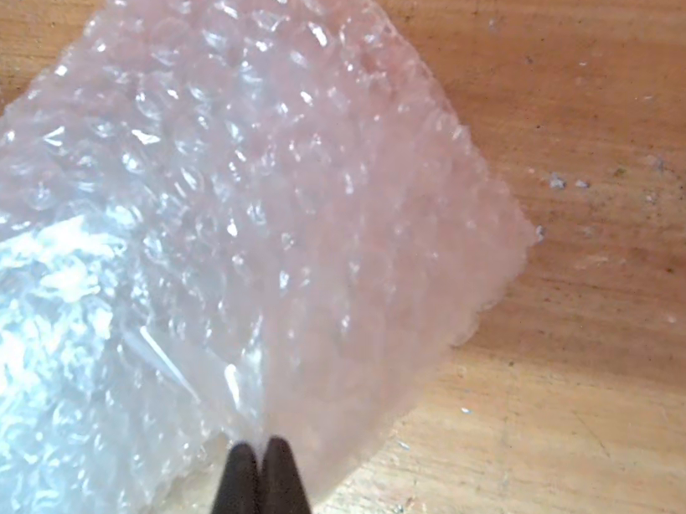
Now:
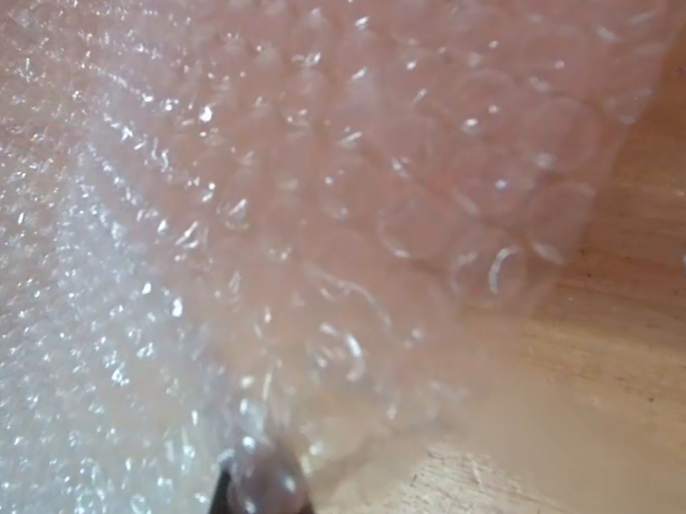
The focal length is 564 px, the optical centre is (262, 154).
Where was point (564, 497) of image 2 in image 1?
[438, 465]
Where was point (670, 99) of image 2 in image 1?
[520, 85]
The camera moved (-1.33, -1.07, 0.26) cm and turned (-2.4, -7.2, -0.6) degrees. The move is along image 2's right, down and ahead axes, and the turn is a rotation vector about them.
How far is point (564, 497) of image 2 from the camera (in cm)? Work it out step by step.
In image 1: (438, 465)
Lens distortion: small, but non-square pixels can throw off triangulation
Estimated depth ≈ 15.2 cm
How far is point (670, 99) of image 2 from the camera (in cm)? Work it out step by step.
In image 1: (520, 85)
Lens distortion: small
Corrected for the turn = (520, 85) rotated by (2.4, 7.2, 0.6) degrees = (614, 58)
Shift in x = 614 - 670 = -56 px
Pixels from centre = 614 - 262 = 352 px
Depth = (focal length * move right - pixels from centre * move ahead) / shift = (564 * (-1.33) - 352 * 0.26) / (-56) = (-750.12 - 91.52) / (-56) = -841.64 / (-56) = 15.0 cm
